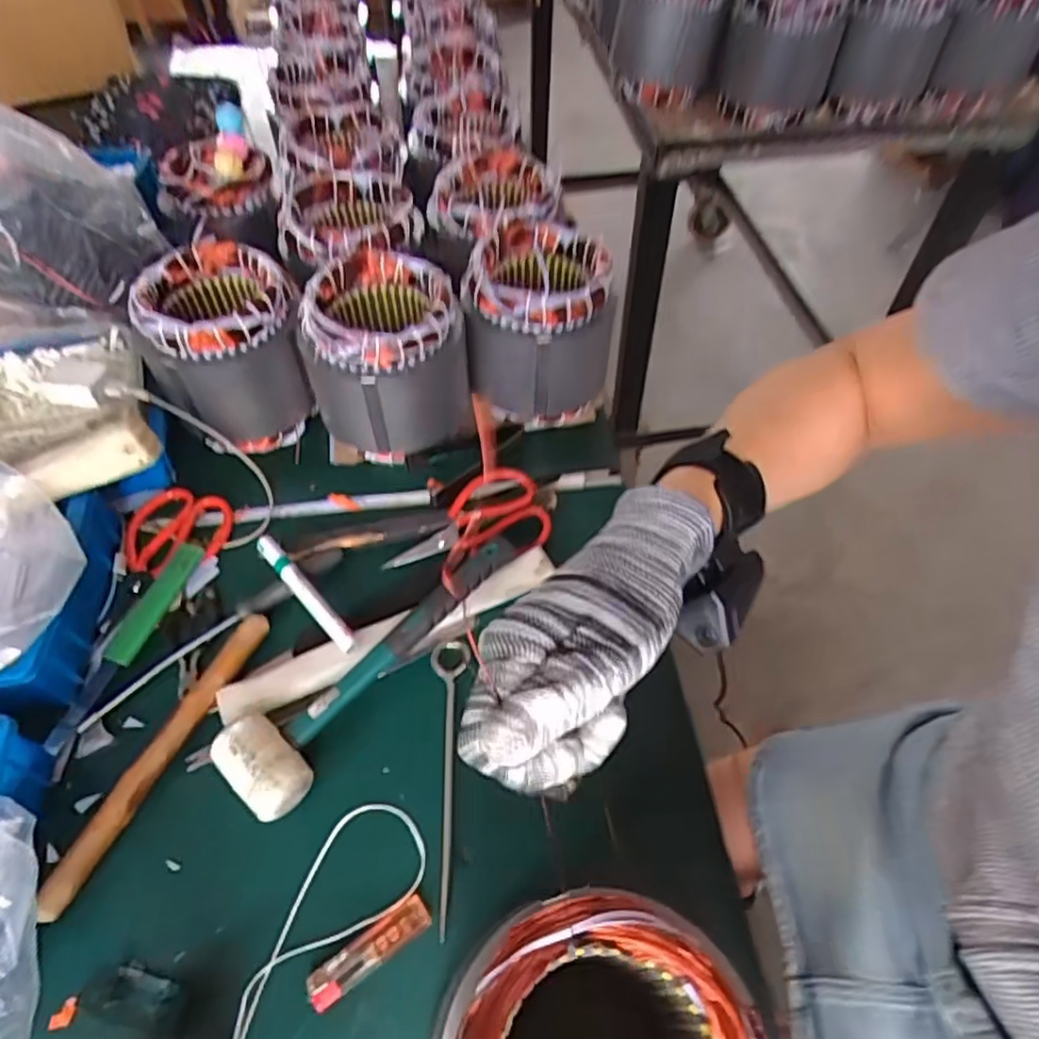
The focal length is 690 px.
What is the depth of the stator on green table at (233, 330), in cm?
69.4
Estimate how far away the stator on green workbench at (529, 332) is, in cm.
73.2
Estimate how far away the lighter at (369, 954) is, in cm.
46.7
